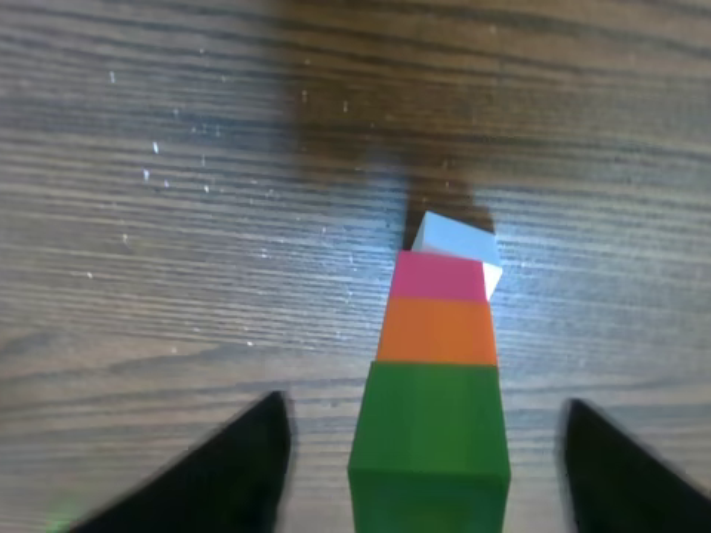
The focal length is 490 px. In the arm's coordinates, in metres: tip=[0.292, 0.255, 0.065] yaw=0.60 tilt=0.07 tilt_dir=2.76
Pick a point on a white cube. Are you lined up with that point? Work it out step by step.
White cube: pixel (458, 237)
Where the gripper would land: (424, 420)
Gap right in the image ≈ 0.007 m
Gap up in the image ≈ 0.014 m
Image right, in the arm's axes = (cos(yaw), sin(yaw)) = (cos(0.60), sin(0.60)) = (0.825, 0.565)
Image up, in the arm's axes = (-sin(yaw), cos(yaw)) = (-0.565, 0.825)
Move = gap right × image right + gap up × image up = 0.007 × (0.825, 0.565) + 0.014 × (-0.565, 0.825) = (-0.002, 0.016) m
New position = tip + move = (0.292, 0.255) + (-0.002, 0.016) = (0.290, 0.271) m
Distance to move = √((-0.002)² + 0.016²) = 0.016 m
Lined up (within 0.02 m)? 0.016 < 0.02, so yes
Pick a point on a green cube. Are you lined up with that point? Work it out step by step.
Green cube: pixel (428, 422)
Where the gripper would land: (424, 420)
Gap right in the image ≈ 0.001 m
Gap up in the image ≈ 0.010 m
Image right, in the arm's axes = (cos(yaw), sin(yaw)) = (cos(0.60), sin(0.60)) = (0.825, 0.565)
Image up, in the arm's axes = (-sin(yaw), cos(yaw)) = (-0.565, 0.825)
Move = gap right × image right + gap up × image up = 0.001 × (0.825, 0.565) + 0.010 × (-0.565, 0.825) = (-0.005, 0.009) m
New position = tip + move = (0.292, 0.255) + (-0.005, 0.009) = (0.287, 0.264) m
Distance to move = √((-0.005)² + 0.009²) = 0.010 m
Lined up (within 0.02 m)? 0.010 < 0.02, so yes
